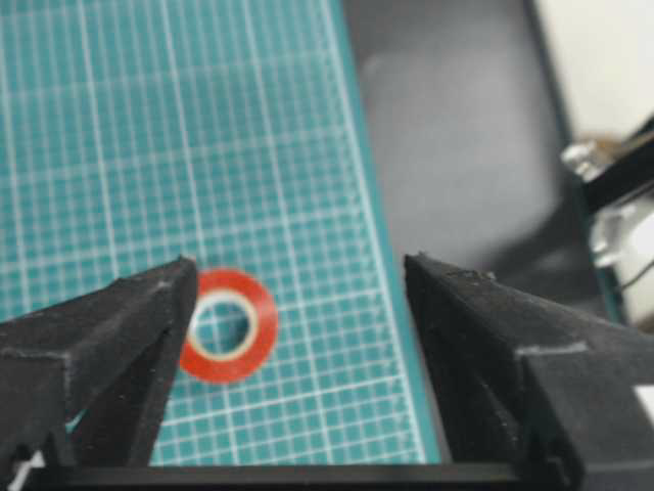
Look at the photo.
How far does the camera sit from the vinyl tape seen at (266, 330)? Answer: About 34.6 centimeters.
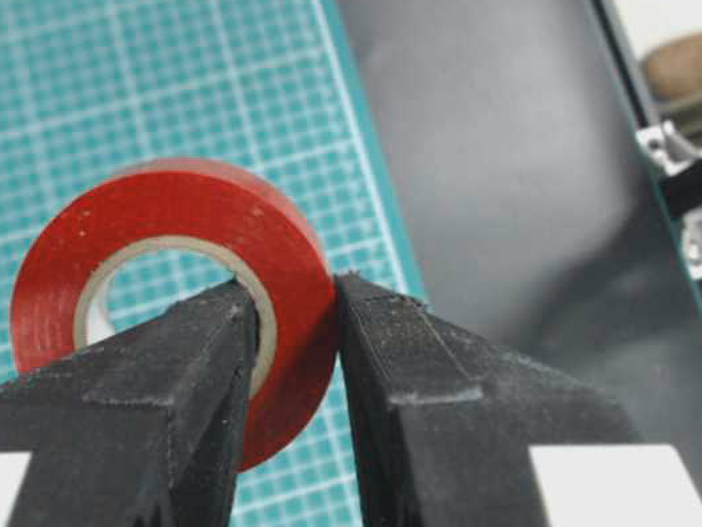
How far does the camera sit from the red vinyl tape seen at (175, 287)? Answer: About 39.6 centimeters.
